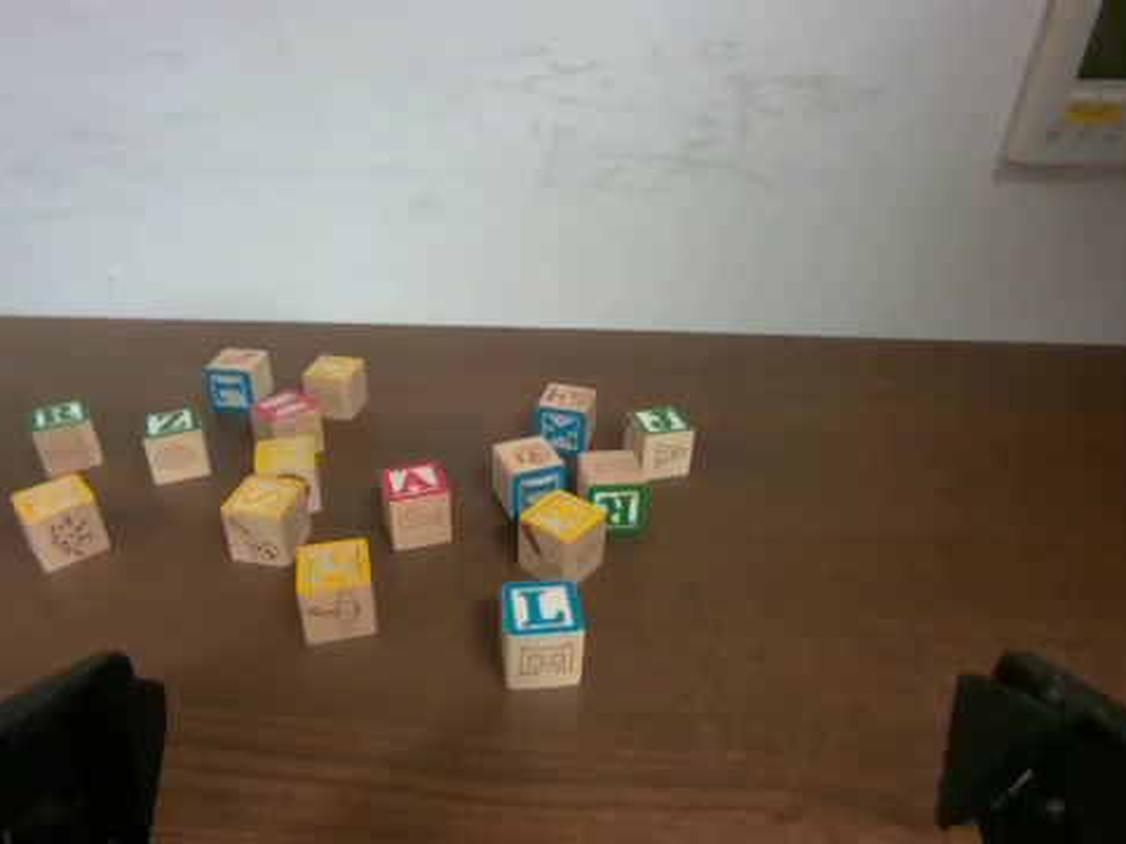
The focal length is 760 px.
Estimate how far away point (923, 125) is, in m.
0.541
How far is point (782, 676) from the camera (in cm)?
31.3
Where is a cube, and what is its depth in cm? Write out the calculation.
Location: (538, 606)
Endpoints: (543, 582), (543, 688)
Size in pixels = 688 − 582 = 106 px
Actual size ≈ 4.2 cm
Distance = focal length × actual size / size in pixels = 760 × 4.2 / 106 = 30.1 cm
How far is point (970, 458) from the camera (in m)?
0.463
